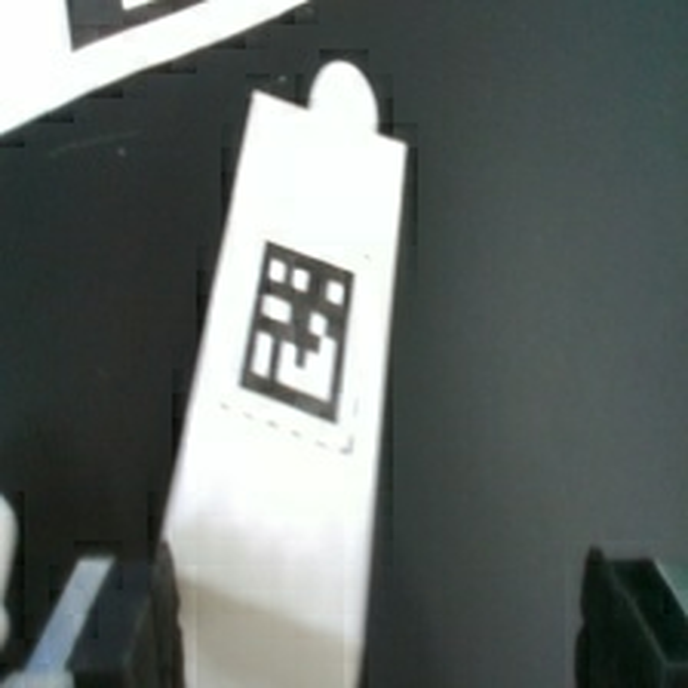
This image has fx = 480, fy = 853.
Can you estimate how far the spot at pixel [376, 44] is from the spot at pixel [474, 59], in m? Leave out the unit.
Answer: 0.033
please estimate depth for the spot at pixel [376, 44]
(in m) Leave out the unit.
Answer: 0.165
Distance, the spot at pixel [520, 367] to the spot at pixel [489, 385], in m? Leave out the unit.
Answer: 0.010
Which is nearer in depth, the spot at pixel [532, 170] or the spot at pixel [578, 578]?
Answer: spot at pixel [578, 578]
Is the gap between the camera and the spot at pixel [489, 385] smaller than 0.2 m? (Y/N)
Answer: Y
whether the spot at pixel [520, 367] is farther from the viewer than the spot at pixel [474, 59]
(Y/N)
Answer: N
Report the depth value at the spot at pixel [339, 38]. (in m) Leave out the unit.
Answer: 0.165
